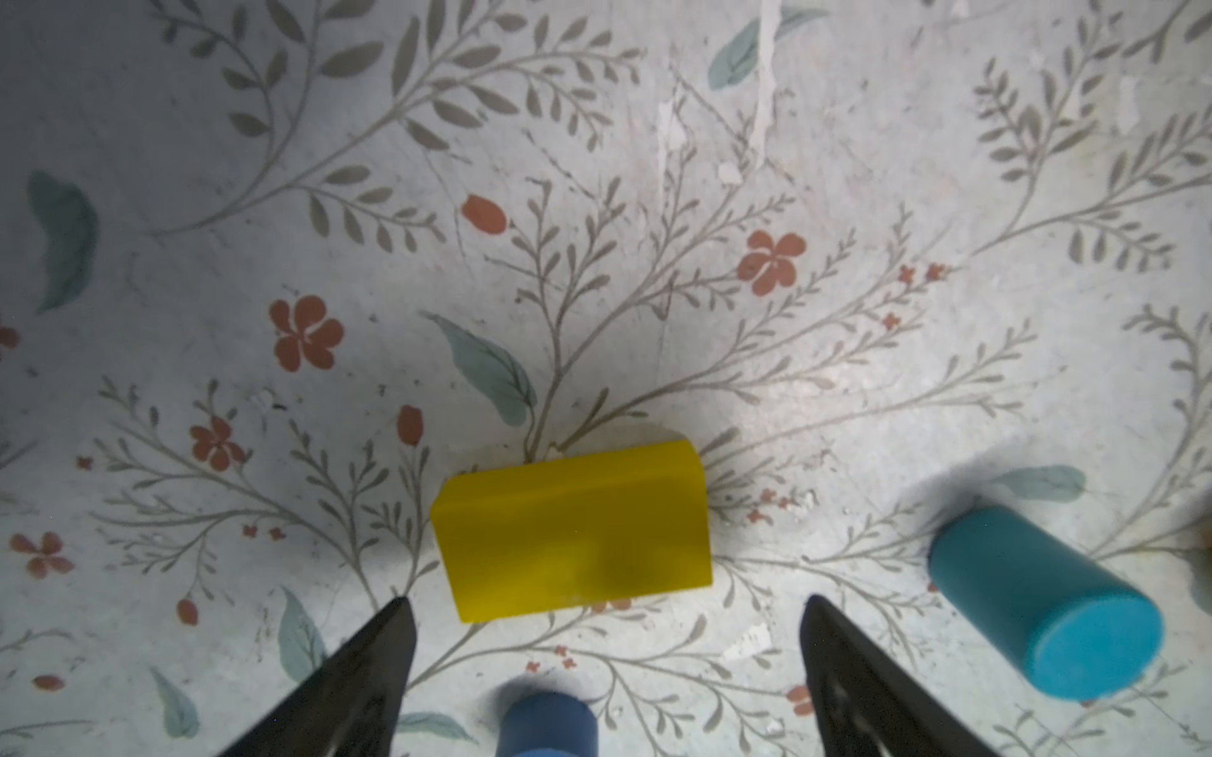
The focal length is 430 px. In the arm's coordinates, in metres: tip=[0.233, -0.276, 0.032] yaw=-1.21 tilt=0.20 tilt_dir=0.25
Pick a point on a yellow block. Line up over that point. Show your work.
Yellow block: pixel (570, 530)
Where the gripper would land: (602, 604)
Offset right in the picture ≈ -0.008 m
Offset up in the picture ≈ 0.019 m
Picture right, in the arm's axes = (cos(yaw), sin(yaw)) = (cos(-1.21), sin(-1.21)) = (0.353, -0.936)
Picture up, in the arm's axes = (-sin(yaw), cos(yaw)) = (0.936, 0.353)
Move = offset right × picture right + offset up × picture up = -0.008 × (0.353, -0.936) + 0.019 × (0.936, 0.353) = (0.015, 0.014) m
New position = tip + move = (0.233, -0.276) + (0.015, 0.014) = (0.248, -0.262) m
Distance to move = √(0.015² + 0.014²) = 0.021 m
Already lined up (within 0.02 m)? 0.021 ≥ 0.02, so no
